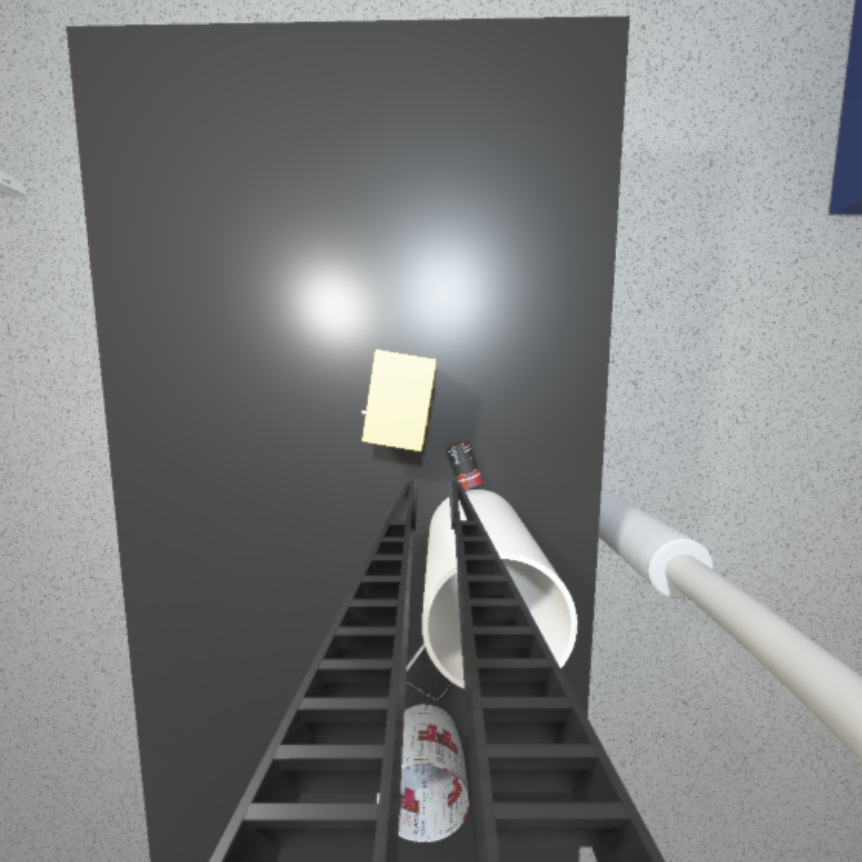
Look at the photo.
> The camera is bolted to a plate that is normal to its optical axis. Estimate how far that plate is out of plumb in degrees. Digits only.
84
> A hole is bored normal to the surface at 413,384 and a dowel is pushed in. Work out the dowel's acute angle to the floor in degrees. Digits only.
90
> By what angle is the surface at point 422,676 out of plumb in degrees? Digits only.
90
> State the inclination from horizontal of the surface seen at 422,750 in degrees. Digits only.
89
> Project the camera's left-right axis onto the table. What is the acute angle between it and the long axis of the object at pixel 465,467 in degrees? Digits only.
71
